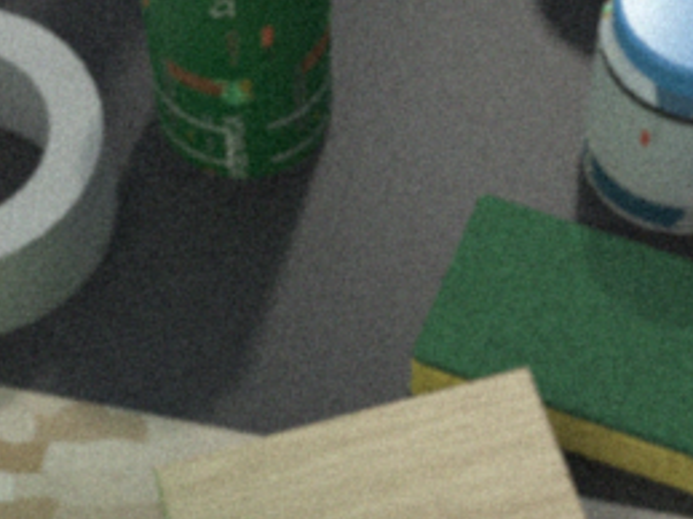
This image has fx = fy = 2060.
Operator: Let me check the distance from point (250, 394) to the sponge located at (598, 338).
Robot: Around 12.3 centimeters.
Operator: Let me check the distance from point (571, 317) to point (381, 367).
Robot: Around 7.2 centimeters.
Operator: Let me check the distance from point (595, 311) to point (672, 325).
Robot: Around 2.7 centimeters.
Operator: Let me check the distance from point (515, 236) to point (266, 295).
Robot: Around 9.3 centimeters.
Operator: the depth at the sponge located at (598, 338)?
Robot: Depth: 69.9 centimeters.
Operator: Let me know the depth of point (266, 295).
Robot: The depth is 74.3 centimeters.
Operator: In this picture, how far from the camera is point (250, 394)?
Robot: The camera is 72.3 centimeters from point (250, 394).
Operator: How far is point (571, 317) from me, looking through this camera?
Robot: Estimated at 70.3 centimeters.
